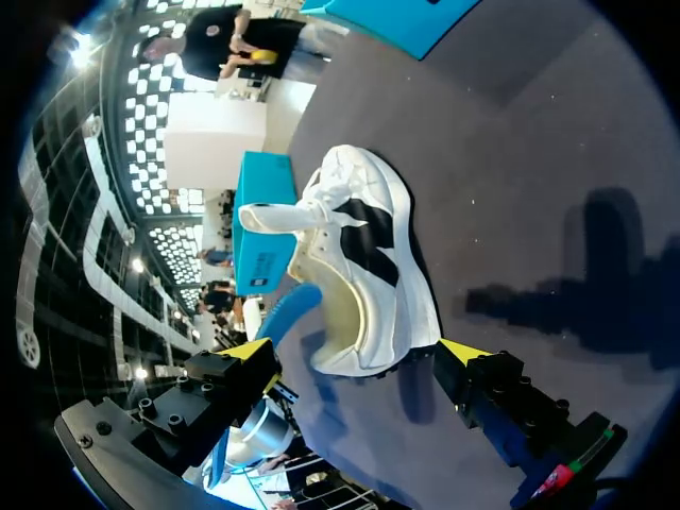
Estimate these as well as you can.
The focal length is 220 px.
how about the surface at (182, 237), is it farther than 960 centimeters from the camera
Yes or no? No
